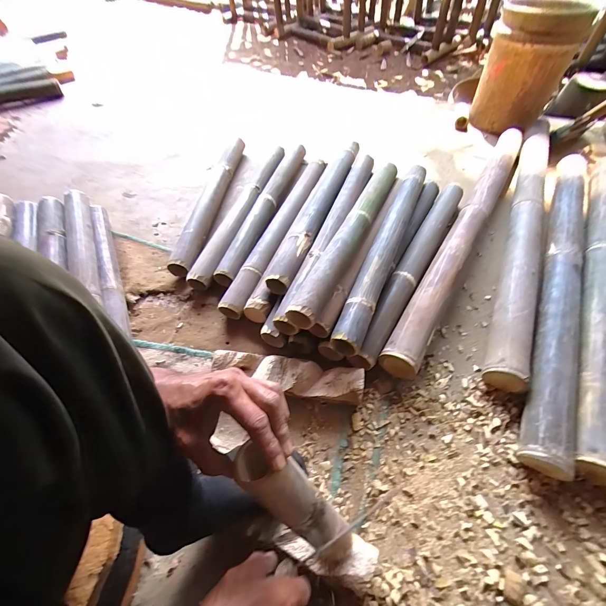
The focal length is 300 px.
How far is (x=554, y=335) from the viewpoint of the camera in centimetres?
59.9

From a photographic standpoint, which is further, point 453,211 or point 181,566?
point 453,211

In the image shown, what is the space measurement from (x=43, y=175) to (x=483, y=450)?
5.215 ft

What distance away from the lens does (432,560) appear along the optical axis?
458mm

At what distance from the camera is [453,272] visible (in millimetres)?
695

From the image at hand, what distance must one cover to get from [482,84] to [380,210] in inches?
31.62

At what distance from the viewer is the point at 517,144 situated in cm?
106.2

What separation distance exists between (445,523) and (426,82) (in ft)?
8.300

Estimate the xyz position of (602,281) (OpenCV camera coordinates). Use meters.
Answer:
(0.671, -0.049, 0.670)

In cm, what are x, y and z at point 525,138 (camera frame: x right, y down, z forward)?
(80.4, -59.6, 107.9)

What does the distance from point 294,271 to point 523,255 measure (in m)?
0.543

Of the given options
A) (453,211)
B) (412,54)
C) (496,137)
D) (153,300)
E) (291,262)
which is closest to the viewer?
(291,262)

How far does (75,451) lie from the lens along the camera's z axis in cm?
18.0

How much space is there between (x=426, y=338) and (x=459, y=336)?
0.444ft

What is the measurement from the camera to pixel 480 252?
82.2cm

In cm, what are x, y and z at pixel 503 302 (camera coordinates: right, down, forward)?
(44.3, -0.2, 65.8)

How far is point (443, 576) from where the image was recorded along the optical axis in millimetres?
447

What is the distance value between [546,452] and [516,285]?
1.132ft

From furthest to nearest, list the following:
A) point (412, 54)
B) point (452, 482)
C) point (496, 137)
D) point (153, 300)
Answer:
point (412, 54) → point (496, 137) → point (153, 300) → point (452, 482)

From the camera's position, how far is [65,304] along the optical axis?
187 millimetres

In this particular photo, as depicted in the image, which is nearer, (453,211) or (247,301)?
(247,301)

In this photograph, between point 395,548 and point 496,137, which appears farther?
point 496,137

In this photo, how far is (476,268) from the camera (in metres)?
0.792
